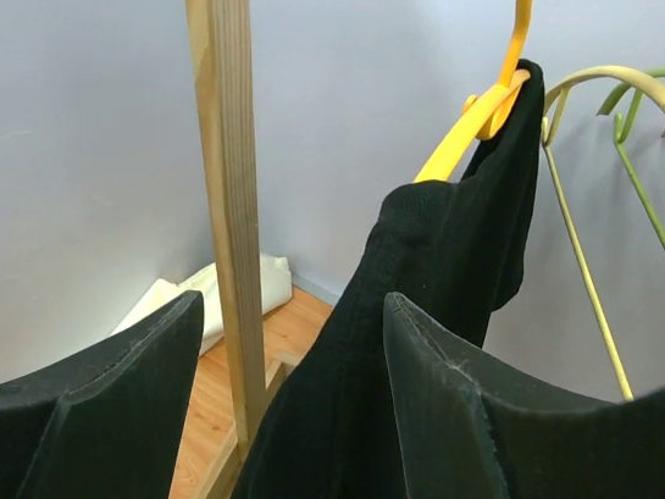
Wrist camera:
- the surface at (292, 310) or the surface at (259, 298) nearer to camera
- Pretty sure it's the surface at (259, 298).
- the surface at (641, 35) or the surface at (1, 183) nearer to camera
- Pretty sure it's the surface at (641, 35).
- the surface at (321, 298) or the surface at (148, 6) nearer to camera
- Pretty sure it's the surface at (148, 6).
